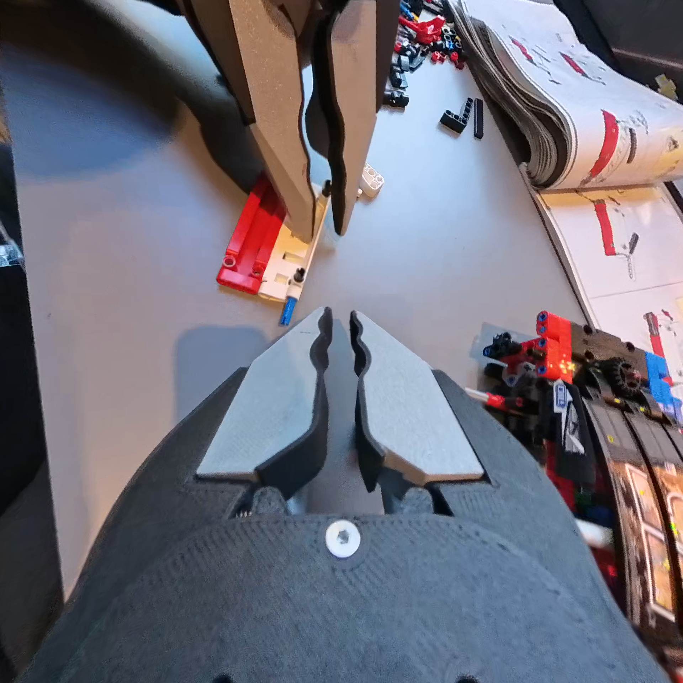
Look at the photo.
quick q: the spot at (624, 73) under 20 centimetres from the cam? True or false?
false
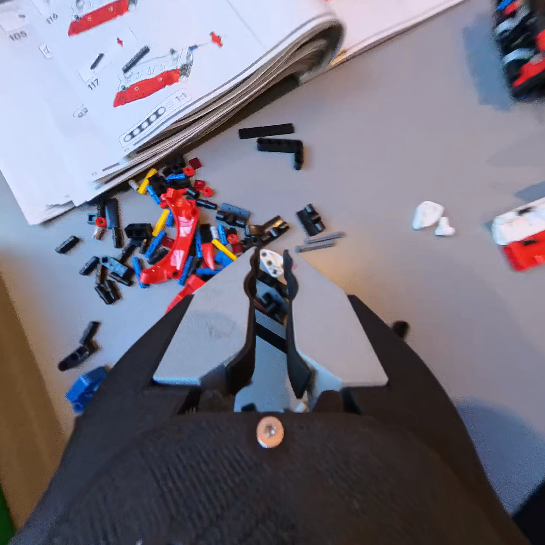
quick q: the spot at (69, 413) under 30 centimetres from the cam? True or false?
true
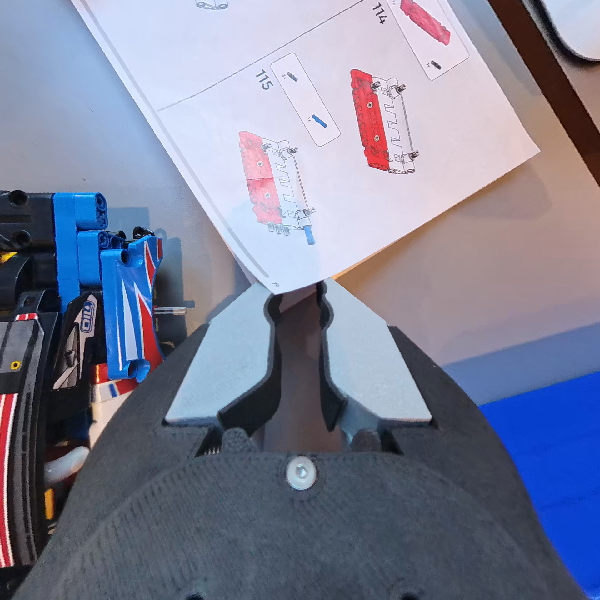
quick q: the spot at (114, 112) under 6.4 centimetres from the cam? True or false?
false
